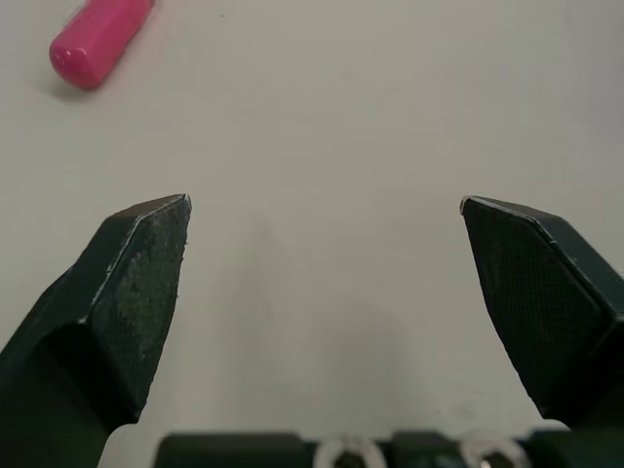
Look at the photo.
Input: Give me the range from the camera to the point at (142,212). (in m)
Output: That's 0.073 m.
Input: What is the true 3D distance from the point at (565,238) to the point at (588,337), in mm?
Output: approx 18 mm
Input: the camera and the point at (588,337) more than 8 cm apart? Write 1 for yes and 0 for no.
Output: 0
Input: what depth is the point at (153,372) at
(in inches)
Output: Roughly 2.8 in.
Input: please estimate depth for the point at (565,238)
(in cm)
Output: About 6.6 cm from the camera.
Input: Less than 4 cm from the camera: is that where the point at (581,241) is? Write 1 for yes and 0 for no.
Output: 0
